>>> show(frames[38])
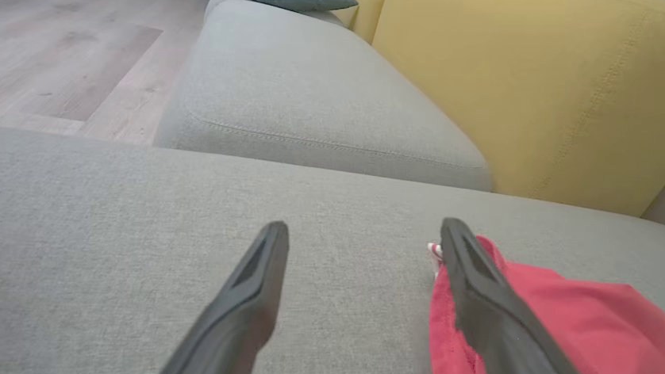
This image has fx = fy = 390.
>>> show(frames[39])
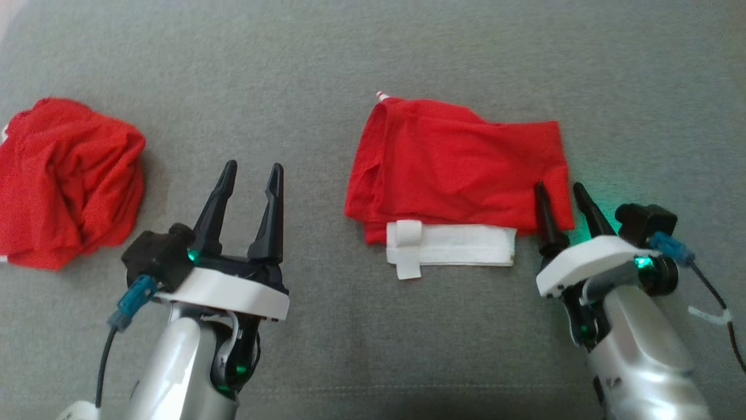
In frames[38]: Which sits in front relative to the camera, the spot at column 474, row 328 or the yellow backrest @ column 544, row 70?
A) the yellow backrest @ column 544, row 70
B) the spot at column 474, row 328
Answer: B) the spot at column 474, row 328
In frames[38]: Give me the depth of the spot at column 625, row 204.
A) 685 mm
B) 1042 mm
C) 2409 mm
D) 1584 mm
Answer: A) 685 mm
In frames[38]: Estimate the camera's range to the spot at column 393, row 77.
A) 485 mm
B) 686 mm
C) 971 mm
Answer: C) 971 mm
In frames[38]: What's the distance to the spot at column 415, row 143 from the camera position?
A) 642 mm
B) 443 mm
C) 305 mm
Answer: A) 642 mm
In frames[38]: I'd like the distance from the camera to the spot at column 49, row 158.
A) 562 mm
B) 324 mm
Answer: B) 324 mm
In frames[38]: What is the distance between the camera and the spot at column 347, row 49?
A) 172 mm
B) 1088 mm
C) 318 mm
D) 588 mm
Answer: B) 1088 mm
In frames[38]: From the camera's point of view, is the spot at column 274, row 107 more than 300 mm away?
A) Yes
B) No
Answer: A) Yes
